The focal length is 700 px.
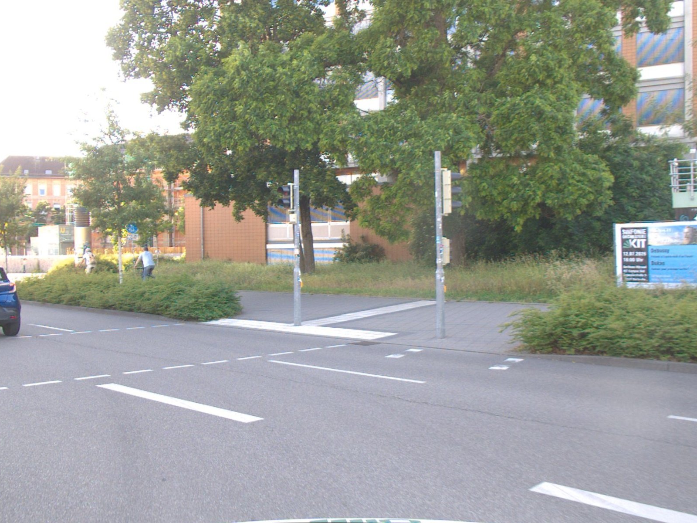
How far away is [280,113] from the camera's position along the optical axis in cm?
2166

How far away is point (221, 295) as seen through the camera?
62.7ft

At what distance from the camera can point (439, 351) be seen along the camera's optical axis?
487 inches

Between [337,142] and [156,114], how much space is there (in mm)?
9992

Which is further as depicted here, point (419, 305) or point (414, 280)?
point (414, 280)

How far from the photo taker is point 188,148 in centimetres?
2865

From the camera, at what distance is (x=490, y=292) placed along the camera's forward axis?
20.6 metres

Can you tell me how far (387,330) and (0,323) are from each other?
791 centimetres

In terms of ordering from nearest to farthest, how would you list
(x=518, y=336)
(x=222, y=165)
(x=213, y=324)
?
(x=518, y=336) < (x=213, y=324) < (x=222, y=165)

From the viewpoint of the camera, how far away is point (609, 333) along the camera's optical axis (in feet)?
35.3

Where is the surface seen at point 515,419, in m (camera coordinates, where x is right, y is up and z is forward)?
(1.65, -1.49, 7.04)

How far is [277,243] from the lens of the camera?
42.8 m

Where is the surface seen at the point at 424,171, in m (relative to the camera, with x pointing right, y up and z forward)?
(2.30, 2.61, 21.31)

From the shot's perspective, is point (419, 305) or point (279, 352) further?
point (419, 305)

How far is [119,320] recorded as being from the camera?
1897 centimetres

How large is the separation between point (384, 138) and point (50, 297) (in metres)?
12.7

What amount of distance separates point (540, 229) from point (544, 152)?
9.13 m

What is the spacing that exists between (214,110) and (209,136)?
2.92 ft

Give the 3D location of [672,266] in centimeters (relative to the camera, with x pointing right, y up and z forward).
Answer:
(875, -13, 1924)

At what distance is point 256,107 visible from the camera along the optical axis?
70.9 ft

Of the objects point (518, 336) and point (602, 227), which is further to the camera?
point (602, 227)

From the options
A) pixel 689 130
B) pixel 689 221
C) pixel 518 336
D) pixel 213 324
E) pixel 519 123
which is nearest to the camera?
pixel 689 130

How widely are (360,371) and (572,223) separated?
64.6ft
